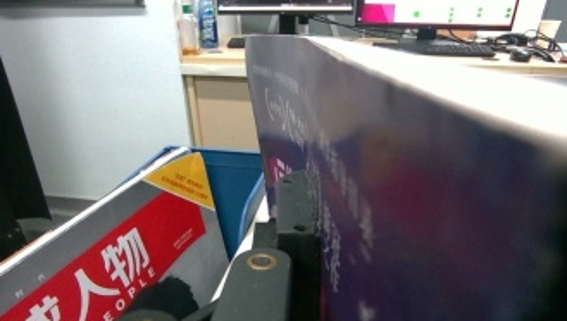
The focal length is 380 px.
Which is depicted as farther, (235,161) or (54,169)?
(54,169)

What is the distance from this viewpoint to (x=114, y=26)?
1.366m

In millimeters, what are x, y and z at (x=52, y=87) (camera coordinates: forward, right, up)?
(1505, -919, 291)

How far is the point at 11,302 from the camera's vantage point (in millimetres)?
159

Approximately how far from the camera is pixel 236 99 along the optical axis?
141.8 cm

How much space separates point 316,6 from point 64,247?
1605 mm

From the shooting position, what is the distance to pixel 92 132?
1.569 meters

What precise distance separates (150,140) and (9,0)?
69.0 centimetres

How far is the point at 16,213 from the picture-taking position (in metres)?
1.468

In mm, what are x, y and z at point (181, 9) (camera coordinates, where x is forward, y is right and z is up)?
(1343, -357, 530)

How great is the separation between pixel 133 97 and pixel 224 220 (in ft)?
4.348

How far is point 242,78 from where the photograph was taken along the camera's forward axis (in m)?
1.379

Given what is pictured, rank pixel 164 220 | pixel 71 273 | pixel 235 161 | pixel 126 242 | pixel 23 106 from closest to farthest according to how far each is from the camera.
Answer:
pixel 71 273
pixel 126 242
pixel 164 220
pixel 235 161
pixel 23 106

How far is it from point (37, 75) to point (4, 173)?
1.324 ft

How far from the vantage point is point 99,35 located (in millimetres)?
1389

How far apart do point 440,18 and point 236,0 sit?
850 millimetres

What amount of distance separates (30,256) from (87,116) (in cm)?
155.1

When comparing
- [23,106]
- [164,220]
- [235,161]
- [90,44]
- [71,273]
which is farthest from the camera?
[23,106]

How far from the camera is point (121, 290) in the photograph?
0.212 meters

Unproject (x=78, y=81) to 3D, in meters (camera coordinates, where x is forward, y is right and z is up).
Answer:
(1.480, -0.802, 0.306)

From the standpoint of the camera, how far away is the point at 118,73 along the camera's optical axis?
4.719ft

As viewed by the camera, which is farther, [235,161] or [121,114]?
[121,114]

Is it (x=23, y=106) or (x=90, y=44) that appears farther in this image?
(x=23, y=106)
